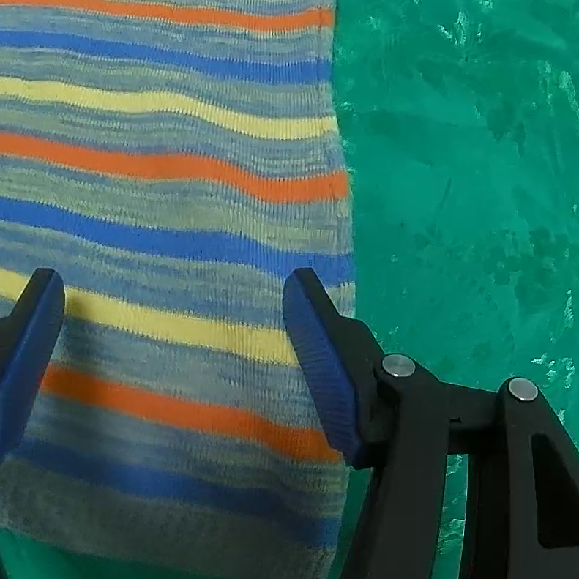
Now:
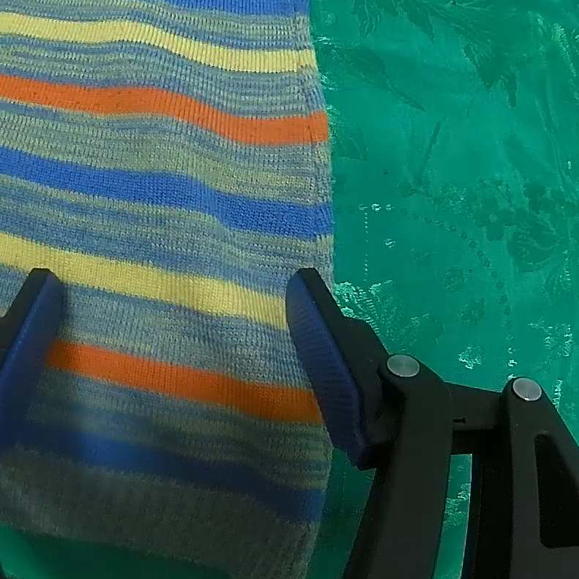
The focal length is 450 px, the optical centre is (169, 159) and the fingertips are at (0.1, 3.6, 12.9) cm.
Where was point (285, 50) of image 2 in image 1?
[309, 117]
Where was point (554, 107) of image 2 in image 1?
[561, 152]
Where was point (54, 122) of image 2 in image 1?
[101, 185]
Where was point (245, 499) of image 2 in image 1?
[271, 524]
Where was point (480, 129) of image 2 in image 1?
[489, 182]
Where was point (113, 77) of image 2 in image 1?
[155, 144]
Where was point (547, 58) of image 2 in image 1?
[555, 105]
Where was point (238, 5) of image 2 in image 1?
[266, 74]
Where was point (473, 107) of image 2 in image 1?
[483, 161]
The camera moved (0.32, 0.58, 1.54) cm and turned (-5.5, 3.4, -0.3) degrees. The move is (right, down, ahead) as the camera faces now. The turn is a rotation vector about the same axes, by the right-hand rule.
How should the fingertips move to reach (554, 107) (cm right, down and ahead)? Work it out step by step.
Same point in image 1: (561, 152)
Lens distortion: too large to triangulate
Estimated depth ~ 13.4 cm
Right of the camera ~ 15.9 cm
Down from the camera ~ -2.2 cm
From the fingertips = (right, down, depth) - fingertips = (15.9, -2.2, 13.4) - (0.1, 3.6, 12.9) = (15.8, -5.8, 0.5) cm
Would the fingertips close on that exact spot? no
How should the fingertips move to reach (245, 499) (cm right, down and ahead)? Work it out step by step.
Same point in image 1: (271, 524)
Lens distortion: too large to triangulate
Estimated depth ~ 9.0 cm
Right of the camera ~ 2.0 cm
Down from the camera ~ 8.8 cm
From the fingertips = (right, down, depth) - fingertips = (2.0, 8.8, 9.0) - (0.1, 3.6, 12.9) = (1.9, 5.2, -3.9) cm
Would the fingertips close on that exact spot? no
